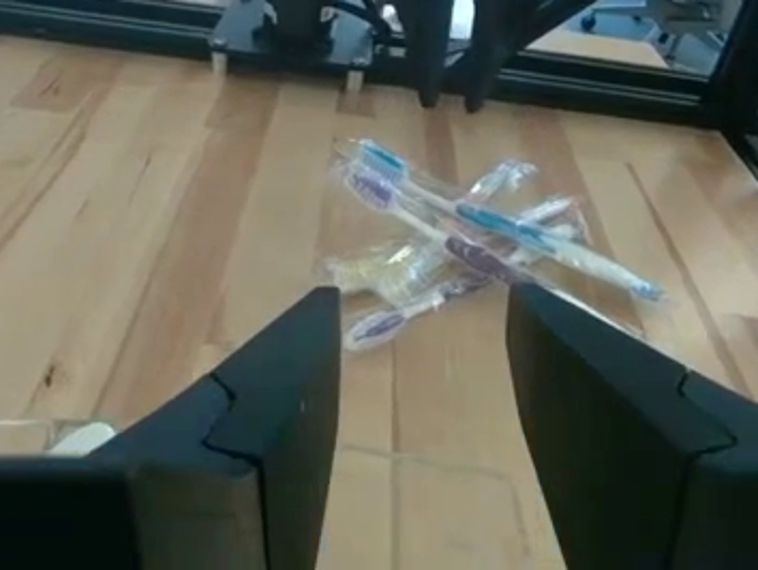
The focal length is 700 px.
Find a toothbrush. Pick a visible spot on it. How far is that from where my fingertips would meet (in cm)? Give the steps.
Where the fingertips would meet: pixel (433, 312), depth ~ 11.0 cm
Toothbrush: pixel (390, 166), depth ~ 39.7 cm
Ahead = object depth - fingertip depth = 39.7 - 11.0 = 28.7 cm
Right of the fingertips ~ 0.3 cm
Down from the fingertips ~ -3.3 cm
Total distance = sqrt(ahead**2 + right**2 + down**2) = sqrt(28.7**2 + 0.3**2 + (-3.3)**2) = 28.9 cm
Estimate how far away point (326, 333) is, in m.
0.09
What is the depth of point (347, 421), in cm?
29.2
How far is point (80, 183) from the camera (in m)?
0.41
